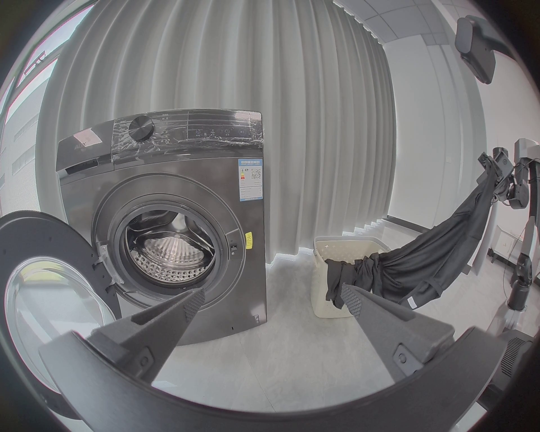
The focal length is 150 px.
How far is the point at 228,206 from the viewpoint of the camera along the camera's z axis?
0.376 meters

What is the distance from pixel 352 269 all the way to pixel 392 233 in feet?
5.369

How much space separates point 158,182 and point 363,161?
1.601 meters

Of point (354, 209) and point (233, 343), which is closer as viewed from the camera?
point (233, 343)

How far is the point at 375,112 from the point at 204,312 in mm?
2138

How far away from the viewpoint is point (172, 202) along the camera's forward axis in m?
0.316

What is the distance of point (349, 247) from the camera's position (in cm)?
73.5

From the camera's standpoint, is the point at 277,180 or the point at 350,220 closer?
the point at 277,180

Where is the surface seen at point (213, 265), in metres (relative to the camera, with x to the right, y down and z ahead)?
(-0.185, 0.163, 0.447)

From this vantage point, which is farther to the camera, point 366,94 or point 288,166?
point 366,94

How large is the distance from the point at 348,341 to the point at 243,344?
0.467m

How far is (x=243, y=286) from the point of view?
471 millimetres

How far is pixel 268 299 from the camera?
2.491 feet

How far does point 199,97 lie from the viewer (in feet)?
1.877

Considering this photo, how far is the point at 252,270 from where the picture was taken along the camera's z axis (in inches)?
18.44

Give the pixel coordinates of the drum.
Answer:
(168, 252)

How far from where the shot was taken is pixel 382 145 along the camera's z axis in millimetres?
1410

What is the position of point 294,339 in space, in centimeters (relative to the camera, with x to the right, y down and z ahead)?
(10.7, 55.0, 52.5)
